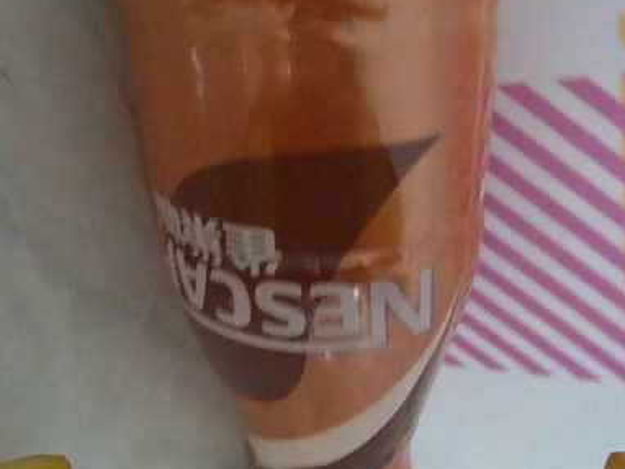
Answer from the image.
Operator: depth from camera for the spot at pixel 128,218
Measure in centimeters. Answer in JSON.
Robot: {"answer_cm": 11.7}
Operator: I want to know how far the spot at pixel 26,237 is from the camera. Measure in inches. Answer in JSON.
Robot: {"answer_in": 3.9}
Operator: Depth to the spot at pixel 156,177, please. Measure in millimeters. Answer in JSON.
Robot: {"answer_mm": 101}
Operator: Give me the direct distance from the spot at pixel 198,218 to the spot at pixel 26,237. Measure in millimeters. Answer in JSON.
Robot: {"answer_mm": 28}
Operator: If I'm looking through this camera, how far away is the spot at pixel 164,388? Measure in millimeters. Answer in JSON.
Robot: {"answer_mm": 126}
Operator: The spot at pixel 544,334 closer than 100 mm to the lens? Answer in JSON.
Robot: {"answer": false}
